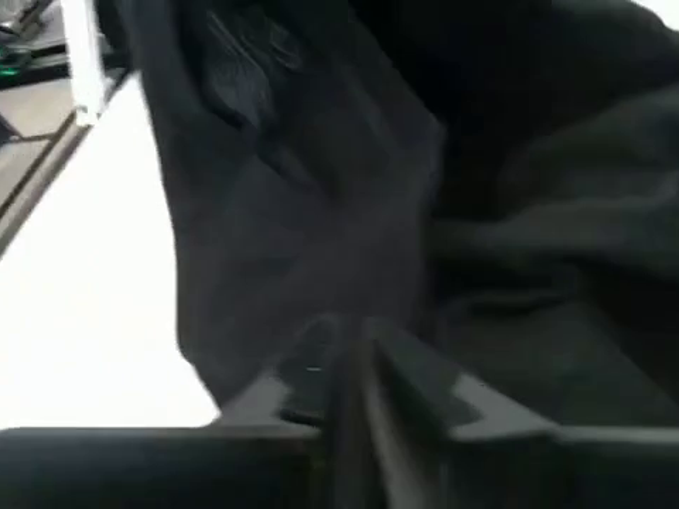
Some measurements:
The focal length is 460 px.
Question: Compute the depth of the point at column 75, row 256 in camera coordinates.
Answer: about 32.4 cm

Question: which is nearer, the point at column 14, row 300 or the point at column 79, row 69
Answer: the point at column 14, row 300

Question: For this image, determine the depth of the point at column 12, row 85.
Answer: about 55.4 cm

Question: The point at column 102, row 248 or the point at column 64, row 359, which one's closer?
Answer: the point at column 64, row 359

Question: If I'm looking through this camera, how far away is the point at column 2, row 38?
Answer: about 54.9 cm

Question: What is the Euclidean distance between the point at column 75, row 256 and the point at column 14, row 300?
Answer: about 5.1 cm

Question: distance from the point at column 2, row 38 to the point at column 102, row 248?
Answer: about 43.9 cm

